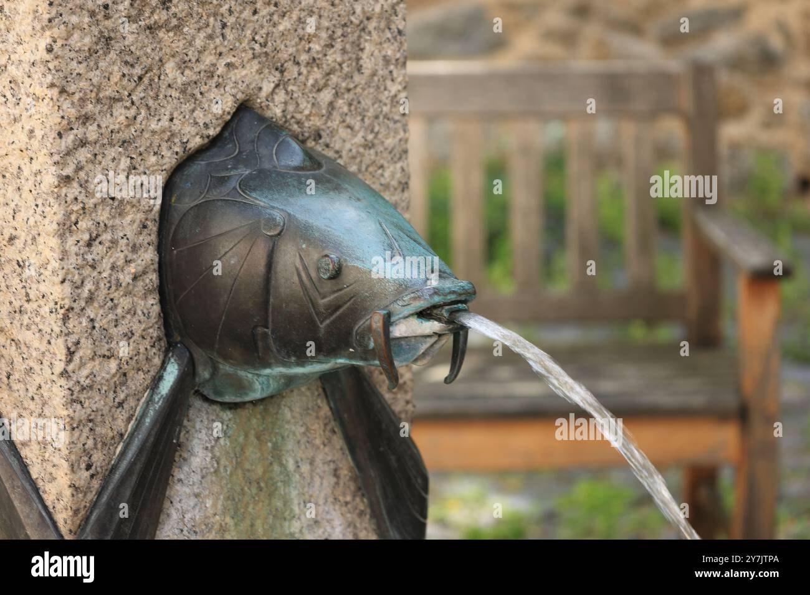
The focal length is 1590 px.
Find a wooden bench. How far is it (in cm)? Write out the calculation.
Pixel: (619, 376)
Edge pixels: (499, 65), (713, 534)
Apparent size = sqrt((713 - 499)^2 + (534 - 65)^2) = 516 px
Physical size ≈ 94.2 cm
Distance = focal length * physical size / apparent size = 1590 * 94.2 / 516 = 290.3 cm
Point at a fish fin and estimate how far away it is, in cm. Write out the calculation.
Pixel: (145, 457)
Edge pixels: (111, 538), (187, 349)
Apparent size = sqrt((187 - 111)^2 + (538 - 349)^2) = 204 px
Physical size ≈ 19.0 cm
Distance = focal length * physical size / apparent size = 1590 * 19.0 / 204 = 148.1 cm
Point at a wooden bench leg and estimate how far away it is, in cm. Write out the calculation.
Pixel: (758, 407)
Edge pixels: (756, 538), (761, 279)
Apparent size = sqrt((761 - 756)^2 + (538 - 279)^2) = 259 px
Physical size ≈ 41.6 cm
Distance = focal length * physical size / apparent size = 1590 * 41.6 / 259 = 255.4 cm
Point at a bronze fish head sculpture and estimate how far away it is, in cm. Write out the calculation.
Pixel: (293, 269)
Edge pixels: (164, 203), (461, 354)
Apparent size = sqrt((461 - 164)^2 + (354 - 203)^2) = 333 px
Physical size ≈ 30.4 cm
Distance = focal length * physical size / apparent size = 1590 * 30.4 / 333 = 145.2 cm
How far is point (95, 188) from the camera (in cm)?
143.9
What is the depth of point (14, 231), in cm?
145.8
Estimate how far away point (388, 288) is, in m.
1.42
